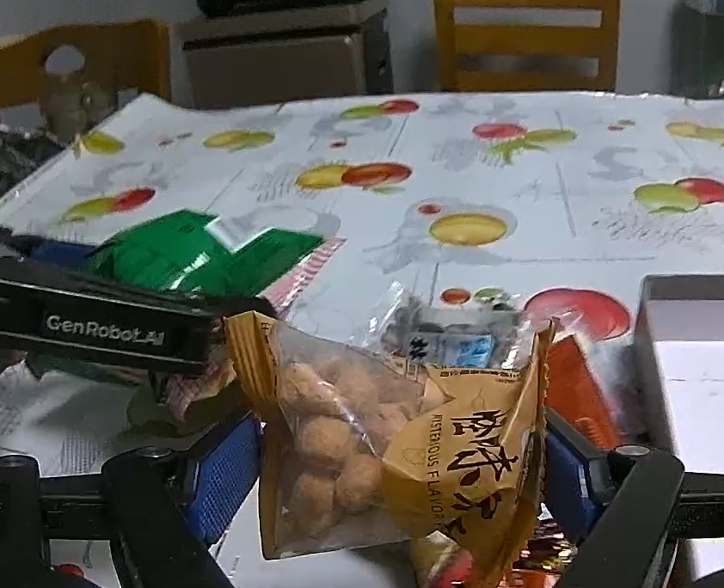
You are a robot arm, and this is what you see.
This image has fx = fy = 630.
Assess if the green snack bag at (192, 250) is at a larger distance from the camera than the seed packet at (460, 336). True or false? false
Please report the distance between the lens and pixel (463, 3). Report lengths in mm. ~1326 millimetres
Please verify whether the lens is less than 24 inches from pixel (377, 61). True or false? false
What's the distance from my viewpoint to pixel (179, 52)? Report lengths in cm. ~138.2 centimetres
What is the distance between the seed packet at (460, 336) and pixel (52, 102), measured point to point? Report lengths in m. ~0.667 metres
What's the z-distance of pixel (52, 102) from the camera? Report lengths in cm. ~71.8 centimetres
